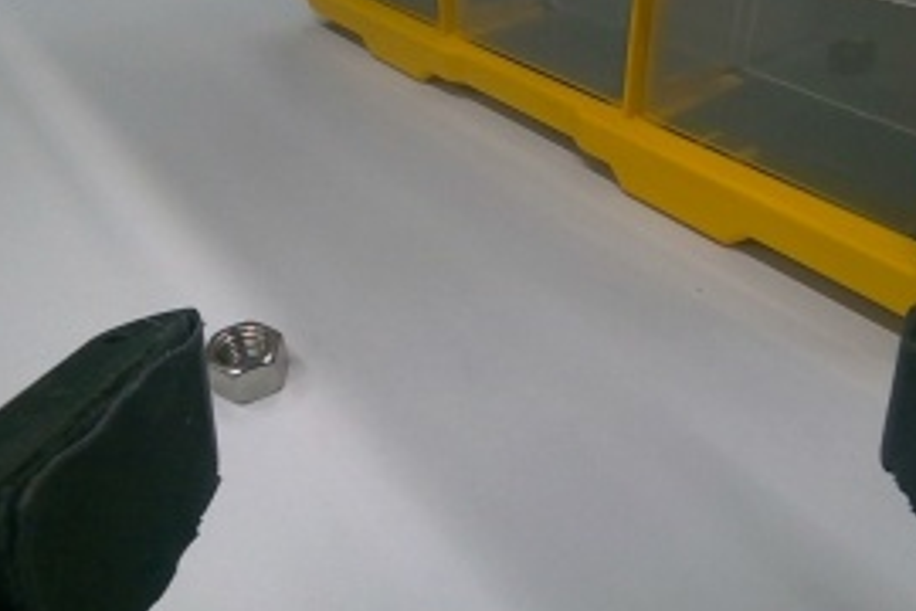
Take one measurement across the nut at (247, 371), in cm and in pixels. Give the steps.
Physical size ≈ 2.3 cm
Edge pixels: (247, 324), (247, 402)
Size in the image = 402 − 324 = 78 px
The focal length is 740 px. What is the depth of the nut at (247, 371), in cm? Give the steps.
Distance = focal length × physical size ÷ size in the image = 740 × 2.3 ÷ 78 = 21.8 cm
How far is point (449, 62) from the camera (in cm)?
35.6
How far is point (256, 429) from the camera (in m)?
0.202
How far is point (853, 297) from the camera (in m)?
0.238
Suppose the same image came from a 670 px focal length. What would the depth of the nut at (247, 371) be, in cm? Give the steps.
Distance = focal length × physical size ÷ size in the image = 670 × 2.3 ÷ 78 = 19.8 cm
